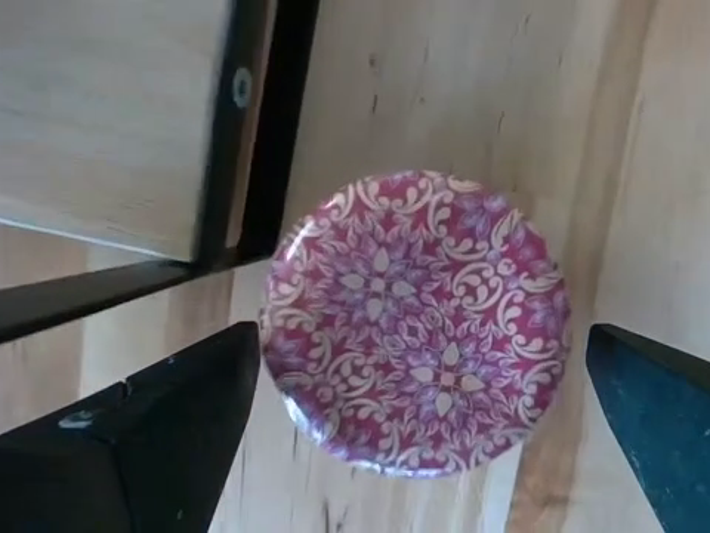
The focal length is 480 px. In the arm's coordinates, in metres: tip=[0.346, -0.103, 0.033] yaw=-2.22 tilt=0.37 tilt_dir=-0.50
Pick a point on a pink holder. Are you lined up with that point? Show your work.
Pink holder: pixel (414, 322)
Spot straight below the gripper: (426, 354)
Offset right in the image: about -0.003 m
Offset up in the image: about 0.009 m
Image right, in the arm's axes = (cos(yaw), sin(yaw)) = (cos(-2.22), sin(-2.22)) = (-0.605, -0.797)
Image up, in the arm's axes = (-sin(yaw), cos(yaw)) = (0.797, -0.605)
Move = offset right * image right + offset up * image up = -0.003 * (-0.605, -0.797) + 0.009 * (0.797, -0.605) = (0.009, -0.003) m
New position = tip + move = (0.346, -0.103) + (0.009, -0.003) = (0.355, -0.106) m
Length of the move = sqrt(0.009^2 + (-0.003)^2) = 0.009 m
Lined up (within 0.02 m)? 0.009 < 0.02, so yes
